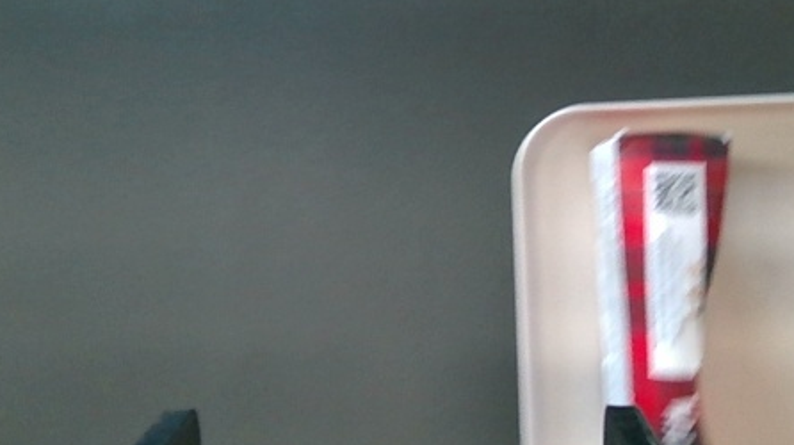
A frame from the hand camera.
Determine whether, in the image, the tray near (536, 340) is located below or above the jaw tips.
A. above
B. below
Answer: A
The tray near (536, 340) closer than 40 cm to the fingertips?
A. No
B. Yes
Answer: B
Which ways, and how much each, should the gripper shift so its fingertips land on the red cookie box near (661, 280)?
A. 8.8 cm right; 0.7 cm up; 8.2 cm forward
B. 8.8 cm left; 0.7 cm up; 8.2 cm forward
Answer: A
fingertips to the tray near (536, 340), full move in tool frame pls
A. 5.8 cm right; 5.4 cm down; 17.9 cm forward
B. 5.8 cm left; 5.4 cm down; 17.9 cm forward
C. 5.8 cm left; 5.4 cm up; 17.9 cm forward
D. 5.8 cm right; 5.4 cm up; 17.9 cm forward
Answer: A
